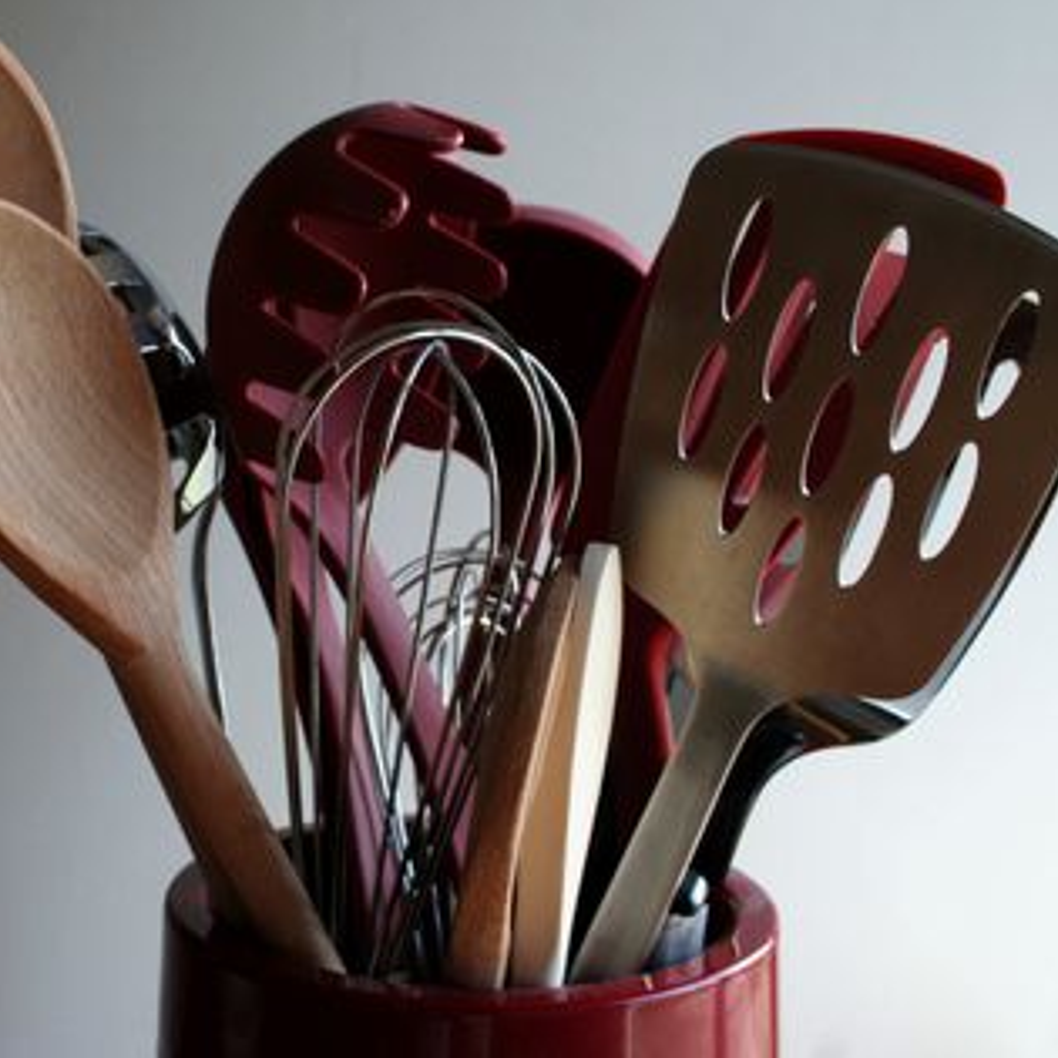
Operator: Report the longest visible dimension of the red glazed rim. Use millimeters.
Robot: About 134 mm.
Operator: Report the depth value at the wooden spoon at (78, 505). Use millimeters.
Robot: Looks like 661 mm.
